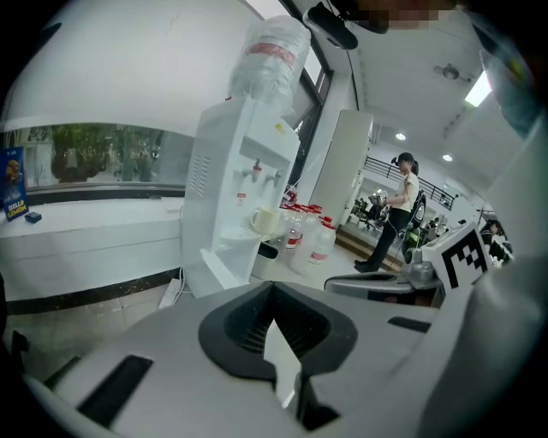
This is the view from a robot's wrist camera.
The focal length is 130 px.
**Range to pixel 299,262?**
40.8 inches

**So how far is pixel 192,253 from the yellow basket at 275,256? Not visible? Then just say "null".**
null

